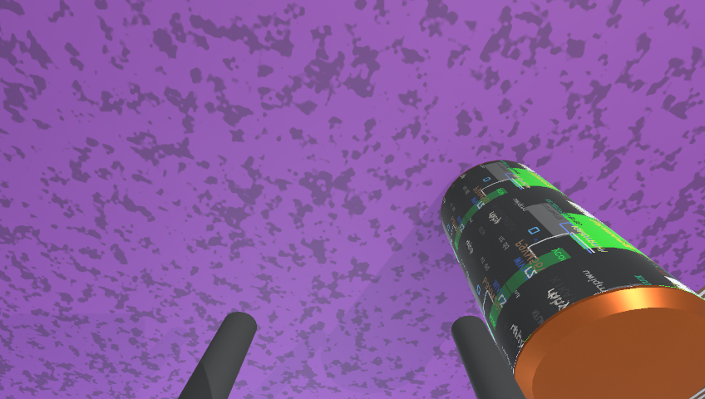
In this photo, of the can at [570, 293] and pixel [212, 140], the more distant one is pixel [212, 140].
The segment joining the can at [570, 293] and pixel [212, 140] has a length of 0.193 m.
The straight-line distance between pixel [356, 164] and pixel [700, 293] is 1.810 m.
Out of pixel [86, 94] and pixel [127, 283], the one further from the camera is pixel [127, 283].
